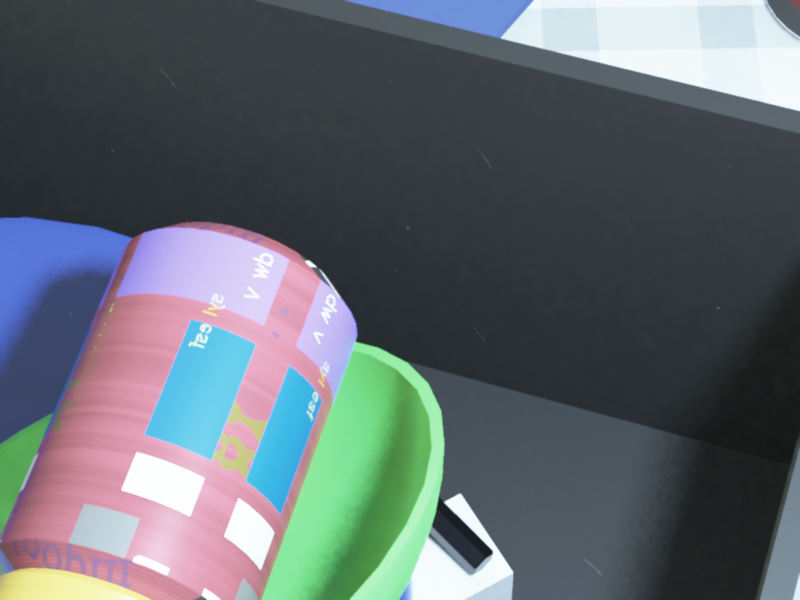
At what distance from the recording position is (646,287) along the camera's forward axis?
660mm

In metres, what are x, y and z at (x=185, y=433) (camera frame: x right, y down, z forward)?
(-0.049, 0.031, 0.523)

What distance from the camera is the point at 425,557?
0.669m

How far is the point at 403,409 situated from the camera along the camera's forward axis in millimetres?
570

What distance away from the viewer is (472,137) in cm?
62.6

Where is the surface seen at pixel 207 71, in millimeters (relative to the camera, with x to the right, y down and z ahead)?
(-54, -64, 639)

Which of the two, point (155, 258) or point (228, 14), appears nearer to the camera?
point (155, 258)

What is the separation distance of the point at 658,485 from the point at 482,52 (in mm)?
181

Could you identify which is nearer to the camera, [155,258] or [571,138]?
[155,258]

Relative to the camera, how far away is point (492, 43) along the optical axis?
597mm

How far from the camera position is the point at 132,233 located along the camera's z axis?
727 mm

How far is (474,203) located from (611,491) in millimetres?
116

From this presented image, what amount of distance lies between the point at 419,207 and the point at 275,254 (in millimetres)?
121

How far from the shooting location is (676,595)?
694 mm

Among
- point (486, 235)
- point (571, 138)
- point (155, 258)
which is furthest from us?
point (486, 235)

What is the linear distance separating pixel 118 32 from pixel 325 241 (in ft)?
0.321

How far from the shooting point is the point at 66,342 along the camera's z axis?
0.630 meters

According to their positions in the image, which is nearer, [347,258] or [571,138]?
[571,138]

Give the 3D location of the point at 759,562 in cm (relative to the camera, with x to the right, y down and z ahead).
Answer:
(11.0, 8.0, 69.9)

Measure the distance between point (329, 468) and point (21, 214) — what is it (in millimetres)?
192

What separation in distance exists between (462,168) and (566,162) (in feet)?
0.109

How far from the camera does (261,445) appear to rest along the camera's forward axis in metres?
0.532

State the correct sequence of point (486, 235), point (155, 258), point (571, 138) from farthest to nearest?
point (486, 235) > point (571, 138) > point (155, 258)
